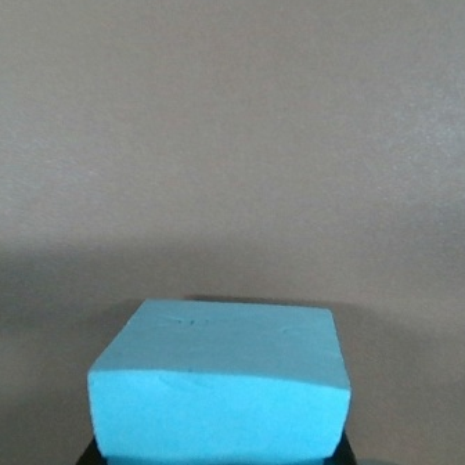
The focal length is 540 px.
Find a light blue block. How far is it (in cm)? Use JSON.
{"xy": [202, 384], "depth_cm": 12.2}
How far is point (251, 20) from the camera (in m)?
0.189
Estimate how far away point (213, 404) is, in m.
0.123
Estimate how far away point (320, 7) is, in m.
0.187
